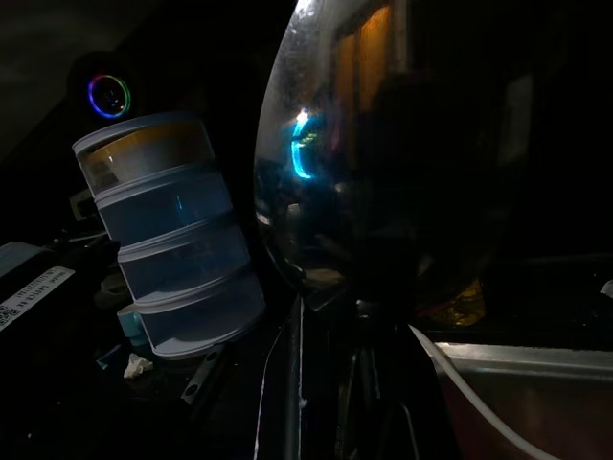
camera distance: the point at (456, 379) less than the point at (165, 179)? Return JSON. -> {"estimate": true}
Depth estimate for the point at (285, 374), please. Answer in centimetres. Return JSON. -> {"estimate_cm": 7.2}
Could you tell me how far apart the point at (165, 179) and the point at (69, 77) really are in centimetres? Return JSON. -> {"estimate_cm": 22.4}
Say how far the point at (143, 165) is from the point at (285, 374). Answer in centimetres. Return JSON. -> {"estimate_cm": 60.7}
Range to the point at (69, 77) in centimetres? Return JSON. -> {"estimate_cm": 61.9}
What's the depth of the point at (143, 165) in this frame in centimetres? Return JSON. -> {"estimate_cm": 61.1}
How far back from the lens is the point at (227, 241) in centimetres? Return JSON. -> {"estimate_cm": 68.4}
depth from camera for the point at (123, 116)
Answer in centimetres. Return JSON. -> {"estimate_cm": 63.9}
